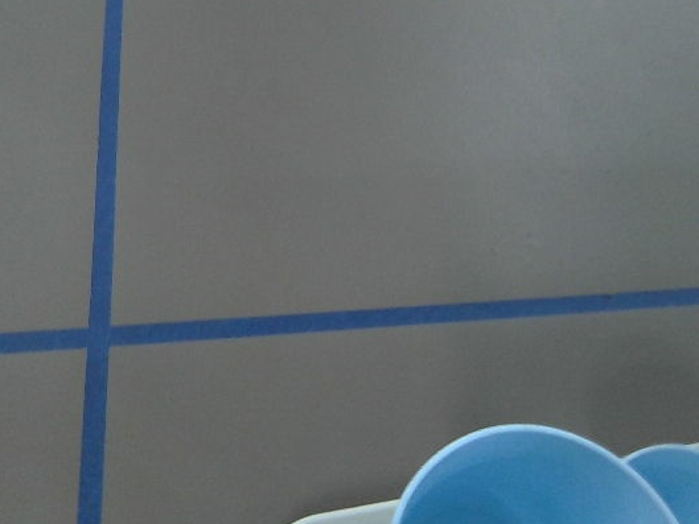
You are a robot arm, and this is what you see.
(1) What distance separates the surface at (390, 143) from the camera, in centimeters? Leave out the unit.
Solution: 35.5
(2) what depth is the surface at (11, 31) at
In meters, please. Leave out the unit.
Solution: 0.347
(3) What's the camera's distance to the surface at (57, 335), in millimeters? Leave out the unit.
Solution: 291
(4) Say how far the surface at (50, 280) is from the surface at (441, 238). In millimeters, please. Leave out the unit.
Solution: 202
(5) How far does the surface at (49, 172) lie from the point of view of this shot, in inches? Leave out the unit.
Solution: 12.6
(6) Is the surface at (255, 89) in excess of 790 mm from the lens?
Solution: no
